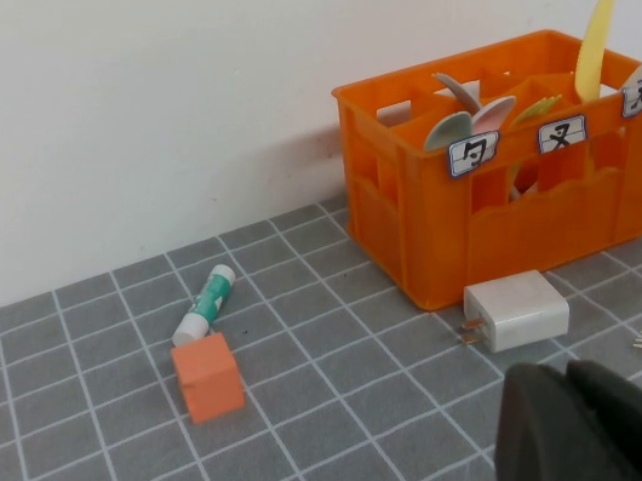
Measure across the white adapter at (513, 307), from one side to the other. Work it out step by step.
Actual size ≈ 5.0 cm
Endpoints: (506, 276), (523, 345)
Size in pixels = √((523 - 506)² + (345 - 276)²) = 71 px
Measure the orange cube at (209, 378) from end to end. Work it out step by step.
Actual size ≈ 4.9 cm
Endpoints: (196, 341), (221, 413)
Size in pixels = √((221 - 196)² + (413 - 341)²) = 76 px
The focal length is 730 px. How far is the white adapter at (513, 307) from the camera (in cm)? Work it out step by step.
Distance = focal length × actual size / size in pixels = 730 × 5.0 / 71 = 51.4 cm
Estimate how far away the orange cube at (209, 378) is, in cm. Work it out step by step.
Distance = focal length × actual size / size in pixels = 730 × 4.9 / 76 = 47.1 cm
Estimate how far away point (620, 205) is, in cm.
55.4
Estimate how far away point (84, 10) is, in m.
0.529
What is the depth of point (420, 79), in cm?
59.0
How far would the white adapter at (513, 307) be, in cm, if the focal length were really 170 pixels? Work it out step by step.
Distance = focal length × actual size / size in pixels = 170 × 5.0 / 71 = 12.0 cm
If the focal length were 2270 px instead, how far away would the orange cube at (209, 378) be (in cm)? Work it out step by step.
Distance = focal length × actual size / size in pixels = 2270 × 4.9 / 76 = 146.4 cm
